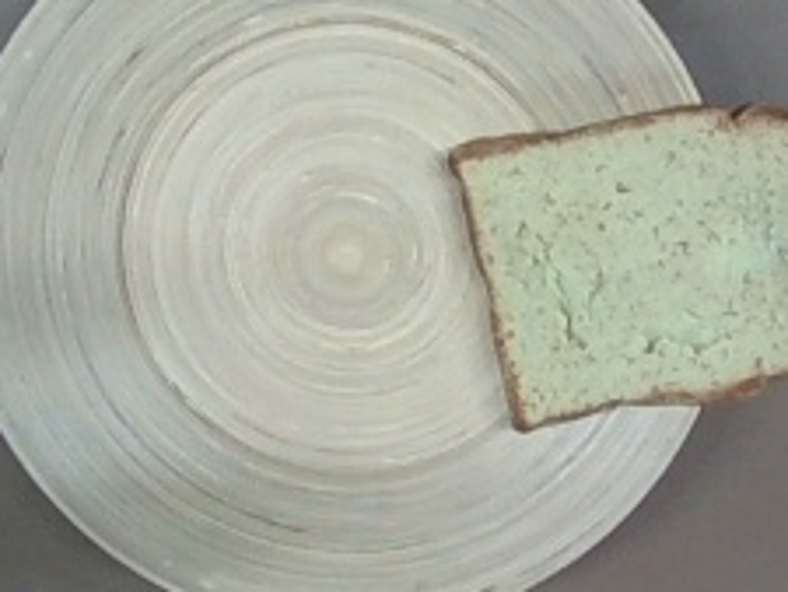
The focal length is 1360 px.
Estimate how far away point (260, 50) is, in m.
0.533
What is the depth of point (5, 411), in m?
0.533
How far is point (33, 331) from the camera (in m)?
0.538
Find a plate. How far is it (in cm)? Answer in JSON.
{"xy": [222, 306], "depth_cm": 55.6}
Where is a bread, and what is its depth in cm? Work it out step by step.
Location: (667, 253)
Edge pixels: (640, 118), (684, 402)
Apparent span = sqrt((684 - 640)^2 + (402 - 118)^2) = 287 px
Actual span: about 10.8 cm
Distance from the camera = focal length * actual span / apparent span = 1360 * 10.8 / 287 = 51.2 cm
